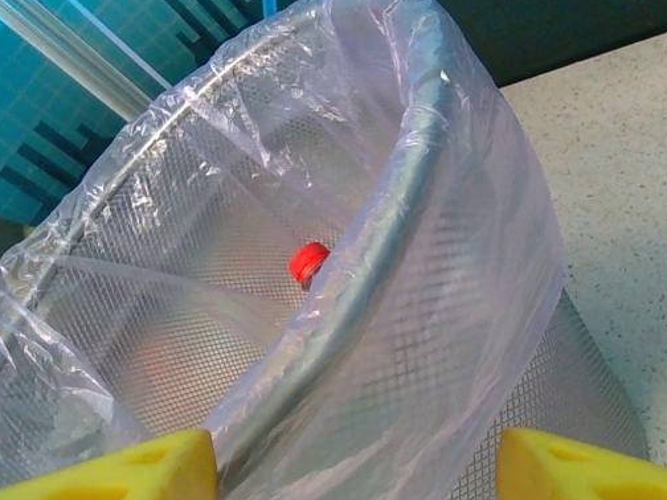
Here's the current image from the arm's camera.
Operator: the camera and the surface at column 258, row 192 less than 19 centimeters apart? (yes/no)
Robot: No.
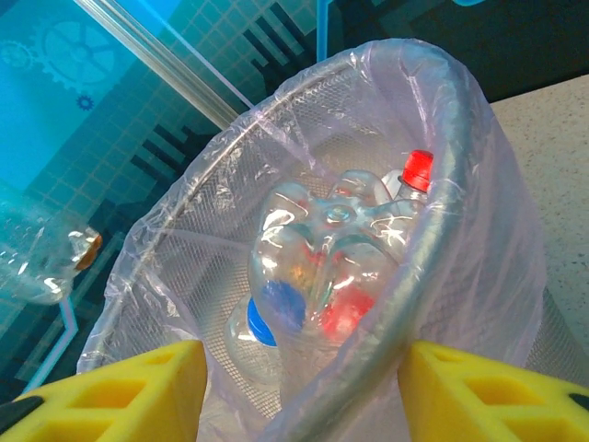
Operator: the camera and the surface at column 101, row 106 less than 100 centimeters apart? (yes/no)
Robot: Yes.
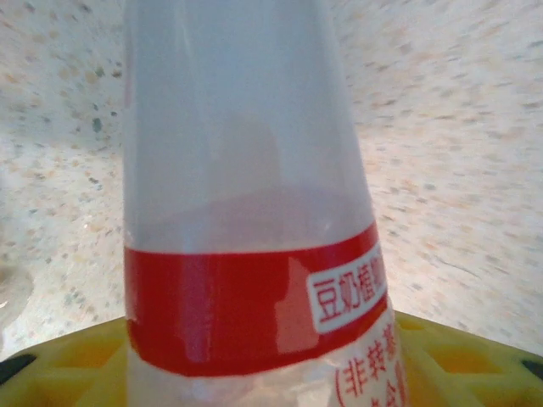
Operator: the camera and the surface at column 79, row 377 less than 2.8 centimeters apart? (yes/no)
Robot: No.
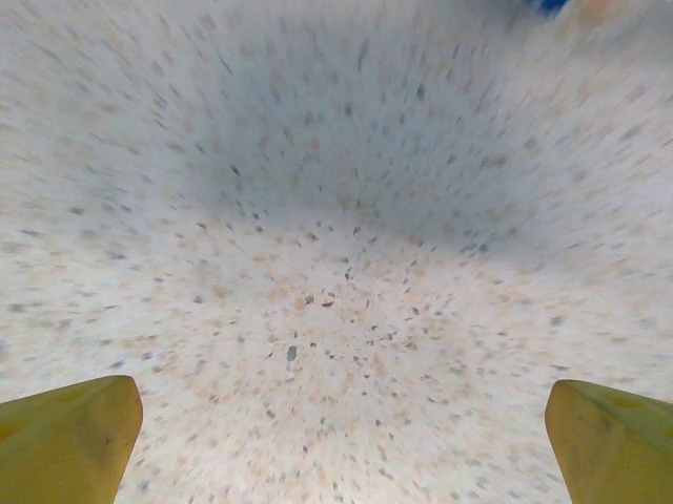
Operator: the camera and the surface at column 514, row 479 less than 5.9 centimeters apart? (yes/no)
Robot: No.
